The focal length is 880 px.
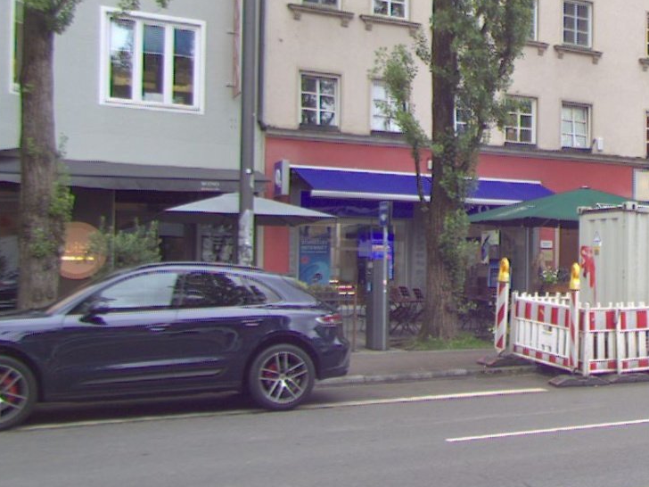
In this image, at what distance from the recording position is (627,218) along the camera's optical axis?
1255 cm

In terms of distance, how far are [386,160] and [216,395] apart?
12.8 metres

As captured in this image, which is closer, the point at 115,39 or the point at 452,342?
the point at 452,342

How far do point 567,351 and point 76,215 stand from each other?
12767 millimetres

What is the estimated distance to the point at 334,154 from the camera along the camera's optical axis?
22.9 meters

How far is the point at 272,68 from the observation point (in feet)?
73.6

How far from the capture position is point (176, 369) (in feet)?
32.9

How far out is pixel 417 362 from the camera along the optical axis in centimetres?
1340

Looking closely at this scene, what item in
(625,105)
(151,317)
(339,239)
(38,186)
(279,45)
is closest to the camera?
(151,317)

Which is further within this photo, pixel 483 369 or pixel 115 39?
pixel 115 39

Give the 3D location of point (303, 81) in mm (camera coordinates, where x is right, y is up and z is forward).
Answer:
(-510, 4578, 26749)

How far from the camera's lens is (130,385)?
9.95m

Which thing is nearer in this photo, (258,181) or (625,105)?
(258,181)

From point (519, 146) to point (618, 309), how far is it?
12748 mm

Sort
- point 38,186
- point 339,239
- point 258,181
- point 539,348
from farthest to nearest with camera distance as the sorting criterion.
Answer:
1. point 339,239
2. point 258,181
3. point 38,186
4. point 539,348

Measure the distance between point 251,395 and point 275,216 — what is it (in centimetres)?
892

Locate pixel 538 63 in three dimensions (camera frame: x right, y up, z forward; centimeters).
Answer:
(606, 499, 2463)

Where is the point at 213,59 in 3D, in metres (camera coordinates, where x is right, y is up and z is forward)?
(-2.50, 4.17, 22.00)

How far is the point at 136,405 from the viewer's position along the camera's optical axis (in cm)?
1054

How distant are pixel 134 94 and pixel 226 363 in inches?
501

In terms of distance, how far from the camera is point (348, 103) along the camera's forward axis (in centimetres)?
2297

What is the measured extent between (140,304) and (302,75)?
15.3 m

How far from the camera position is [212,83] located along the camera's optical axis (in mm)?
22029
